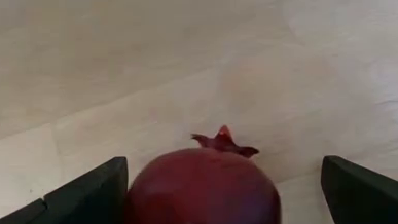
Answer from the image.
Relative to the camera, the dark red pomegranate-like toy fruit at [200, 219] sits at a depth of 8 centimeters.
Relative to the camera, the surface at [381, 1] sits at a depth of 13 centimeters.
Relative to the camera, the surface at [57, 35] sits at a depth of 15 centimeters.
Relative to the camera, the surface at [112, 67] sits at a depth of 14 centimeters.
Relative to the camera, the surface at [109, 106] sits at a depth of 14 centimeters.
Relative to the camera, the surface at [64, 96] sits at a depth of 14 centimeters.
